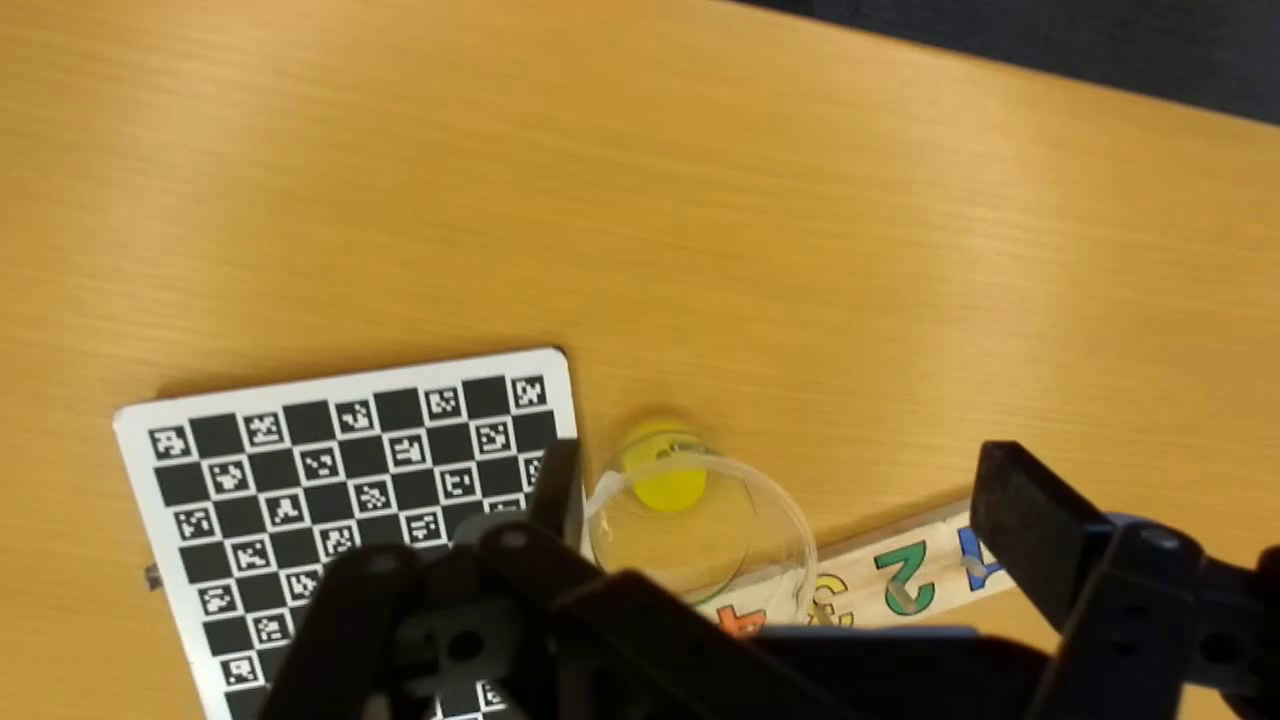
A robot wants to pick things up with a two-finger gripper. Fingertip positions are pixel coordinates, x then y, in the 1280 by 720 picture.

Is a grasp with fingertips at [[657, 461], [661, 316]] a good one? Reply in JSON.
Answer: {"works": false, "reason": "finger_hits_object"}

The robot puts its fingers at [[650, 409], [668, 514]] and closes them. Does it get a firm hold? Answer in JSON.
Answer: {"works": true}

